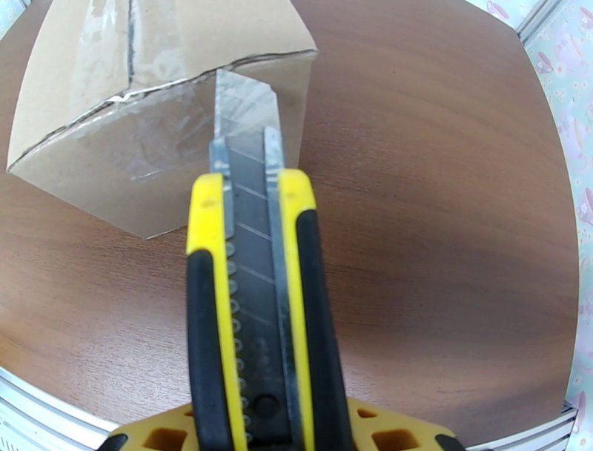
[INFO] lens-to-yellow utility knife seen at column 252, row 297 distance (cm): 7
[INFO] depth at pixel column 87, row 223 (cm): 23
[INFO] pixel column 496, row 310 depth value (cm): 25
